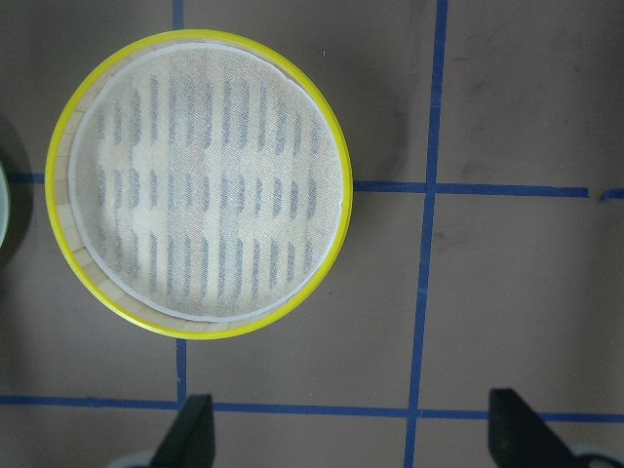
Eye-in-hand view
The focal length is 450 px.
**Question:** How much distance separates the camera from pixel (324, 350)? Answer in a sentence.
**Answer:** The z-distance from the camera to pixel (324, 350) is 46.4 cm.

**Question:** Can you tell how far pixel (363, 27) is from the camera? Answer in a sentence.
**Answer:** From where the picture was taken, pixel (363, 27) is about 41.1 cm away.

**Question:** Range to pixel (92, 348)? Answer in a sentence.
**Answer:** Pixel (92, 348) lies at roughly 46.7 cm from the camera.

**Question:** What's farther from the viewpoint: pixel (290, 142) or pixel (228, 385)? Answer in a sentence.
**Answer:** In terms of distance to the camera, between pixel (290, 142) and pixel (228, 385) the larger belongs to pixel (228, 385).

**Question:** Quick one: depth of pixel (506, 281)? Answer in a sentence.
**Answer:** The distance from the camera to pixel (506, 281) is 45.0 cm.

**Question:** What's the range from the camera to pixel (531, 365)? Answer in a sentence.
**Answer:** In this image, the depth of pixel (531, 365) is roughly 46.5 cm.

